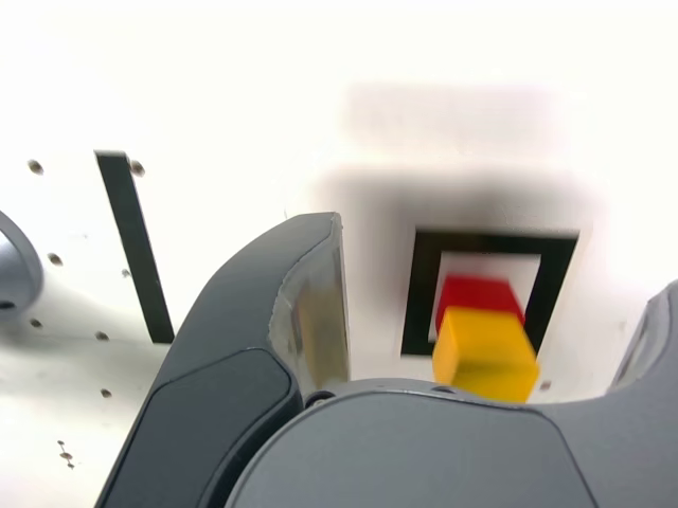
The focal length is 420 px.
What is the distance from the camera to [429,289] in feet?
0.897

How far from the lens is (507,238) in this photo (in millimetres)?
251

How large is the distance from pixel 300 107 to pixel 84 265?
7.40 inches

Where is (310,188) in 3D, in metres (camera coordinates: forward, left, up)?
(0.243, 0.015, 0.039)

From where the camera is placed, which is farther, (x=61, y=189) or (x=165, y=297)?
(x=165, y=297)

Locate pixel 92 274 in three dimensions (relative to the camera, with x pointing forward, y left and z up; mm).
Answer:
(287, 170, -14)

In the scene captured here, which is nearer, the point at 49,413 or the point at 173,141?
the point at 173,141

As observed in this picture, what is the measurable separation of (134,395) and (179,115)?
248 millimetres

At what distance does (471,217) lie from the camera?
0.245m

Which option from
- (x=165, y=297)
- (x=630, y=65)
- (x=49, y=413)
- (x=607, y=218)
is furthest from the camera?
(x=49, y=413)

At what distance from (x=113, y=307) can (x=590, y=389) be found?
361mm

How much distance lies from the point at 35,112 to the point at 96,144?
0.117 ft

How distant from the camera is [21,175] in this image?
0.252 meters

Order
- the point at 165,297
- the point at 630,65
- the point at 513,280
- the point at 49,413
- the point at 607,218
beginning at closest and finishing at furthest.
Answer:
the point at 630,65, the point at 607,218, the point at 513,280, the point at 165,297, the point at 49,413

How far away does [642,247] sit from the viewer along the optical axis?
0.810 ft

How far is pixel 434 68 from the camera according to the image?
206mm

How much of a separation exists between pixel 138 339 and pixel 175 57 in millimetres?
209

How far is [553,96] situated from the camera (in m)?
0.208

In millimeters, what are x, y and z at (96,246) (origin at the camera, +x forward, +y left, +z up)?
(275, 160, 6)

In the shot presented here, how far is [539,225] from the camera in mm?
245

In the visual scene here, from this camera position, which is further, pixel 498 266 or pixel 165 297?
pixel 165 297

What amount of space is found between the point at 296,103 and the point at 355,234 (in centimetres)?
8.4

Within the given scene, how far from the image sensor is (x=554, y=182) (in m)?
0.231
